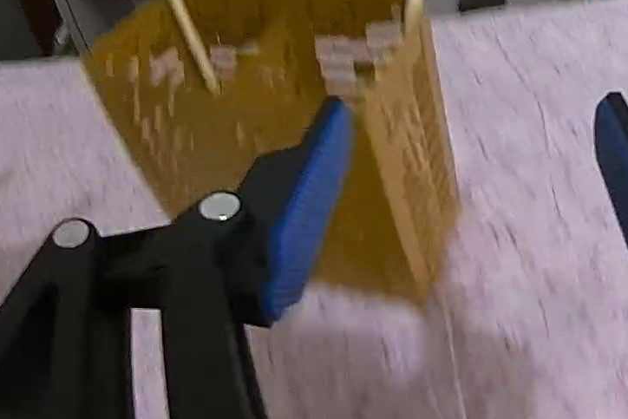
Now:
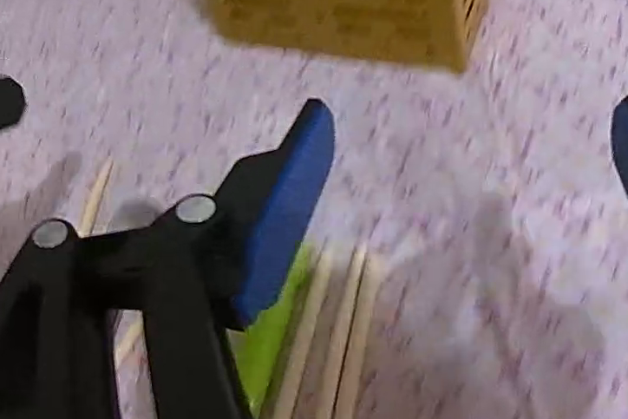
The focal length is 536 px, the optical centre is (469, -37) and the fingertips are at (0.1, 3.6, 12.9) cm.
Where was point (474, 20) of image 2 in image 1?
[437, 253]
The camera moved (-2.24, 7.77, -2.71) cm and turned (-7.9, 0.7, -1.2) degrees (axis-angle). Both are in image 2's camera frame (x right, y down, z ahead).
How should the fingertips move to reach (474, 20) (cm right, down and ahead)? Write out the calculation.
Same point in image 1: (437, 253)
Lens distortion: too large to triangulate
Depth ≈ 27.3 cm
Right of the camera = (x - centre x) · depth / focal length = (474 - 469) · 27.3 / 536 = 0.3 cm
Down from the camera = (y - centre y) · depth / focal length = (20 - (-37)) · 27.3 / 536 = 2.9 cm
Offset = (right, down, depth) - fingertips = (0.3, 2.9, 27.3) - (0.1, 3.6, 12.9) = (0.2, -0.7, 14.4) cm
Would the fingertips close on that exact spot? no
